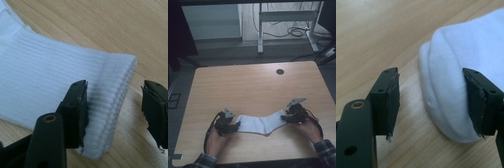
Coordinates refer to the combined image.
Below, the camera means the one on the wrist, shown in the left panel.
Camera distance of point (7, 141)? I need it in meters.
0.119 meters

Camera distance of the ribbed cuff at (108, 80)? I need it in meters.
0.101 meters

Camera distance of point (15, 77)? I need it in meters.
0.119 meters

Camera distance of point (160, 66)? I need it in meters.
0.120 meters

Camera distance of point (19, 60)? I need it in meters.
0.127 meters

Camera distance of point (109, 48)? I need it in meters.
0.133 meters

